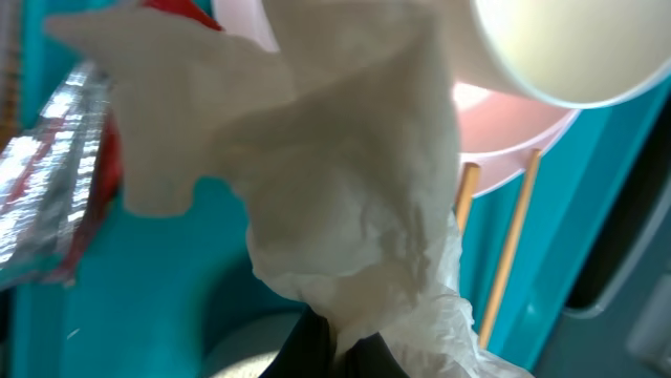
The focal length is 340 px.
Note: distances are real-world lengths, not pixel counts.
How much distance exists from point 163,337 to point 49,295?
0.193 ft

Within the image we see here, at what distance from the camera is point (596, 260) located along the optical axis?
21.2 cm

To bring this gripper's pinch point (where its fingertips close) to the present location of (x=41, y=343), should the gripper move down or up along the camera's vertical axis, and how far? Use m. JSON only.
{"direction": "down", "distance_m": 0.044}

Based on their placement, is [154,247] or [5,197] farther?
[154,247]

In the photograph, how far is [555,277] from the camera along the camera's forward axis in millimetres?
221

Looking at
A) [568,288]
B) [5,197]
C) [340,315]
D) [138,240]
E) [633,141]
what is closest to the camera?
[340,315]

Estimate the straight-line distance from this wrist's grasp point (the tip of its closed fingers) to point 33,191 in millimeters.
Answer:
108

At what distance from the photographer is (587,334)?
0.686 feet

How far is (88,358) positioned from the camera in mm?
186

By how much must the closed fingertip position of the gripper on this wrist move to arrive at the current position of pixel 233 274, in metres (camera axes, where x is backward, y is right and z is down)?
(-0.092, -0.056, 0.013)

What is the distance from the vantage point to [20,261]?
118 mm

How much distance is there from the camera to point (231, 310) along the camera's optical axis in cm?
19.3

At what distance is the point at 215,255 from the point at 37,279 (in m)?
0.07

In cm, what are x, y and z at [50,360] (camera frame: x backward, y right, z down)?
(-17.8, -15.1, 9.0)

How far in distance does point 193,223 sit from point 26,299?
0.08m

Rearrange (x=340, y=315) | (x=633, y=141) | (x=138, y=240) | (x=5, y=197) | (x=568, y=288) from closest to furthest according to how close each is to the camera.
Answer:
(x=340, y=315) → (x=5, y=197) → (x=138, y=240) → (x=633, y=141) → (x=568, y=288)

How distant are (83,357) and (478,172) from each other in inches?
9.08

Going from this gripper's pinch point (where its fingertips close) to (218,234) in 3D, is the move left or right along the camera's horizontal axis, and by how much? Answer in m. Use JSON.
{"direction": "left", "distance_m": 0.061}

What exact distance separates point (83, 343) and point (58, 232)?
0.326 ft

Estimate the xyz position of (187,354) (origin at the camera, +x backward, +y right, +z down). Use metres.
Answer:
(-0.196, -0.087, 0.095)

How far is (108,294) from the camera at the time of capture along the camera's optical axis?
0.582 feet

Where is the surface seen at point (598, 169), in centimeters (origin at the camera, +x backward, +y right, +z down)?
(-20.6, 15.9, -1.3)

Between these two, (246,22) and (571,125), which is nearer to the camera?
(246,22)

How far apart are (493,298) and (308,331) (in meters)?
0.17

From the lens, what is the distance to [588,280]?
21.3 centimetres

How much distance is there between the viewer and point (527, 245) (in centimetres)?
21.8

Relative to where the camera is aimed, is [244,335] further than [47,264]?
Yes
